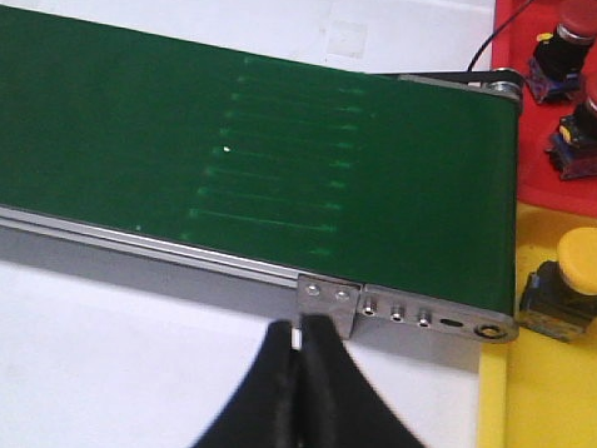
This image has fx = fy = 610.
**Which of the surface at (99, 28) and the surface at (119, 250) is at the front, depth-wise?**
surface at (119, 250)

**What distance is the surface at (507, 85) from the camera at in centimetres? Number only.**
39.2

**Could you check if the surface at (175, 137) is closer to the camera than 20 centimetres?**
Nope

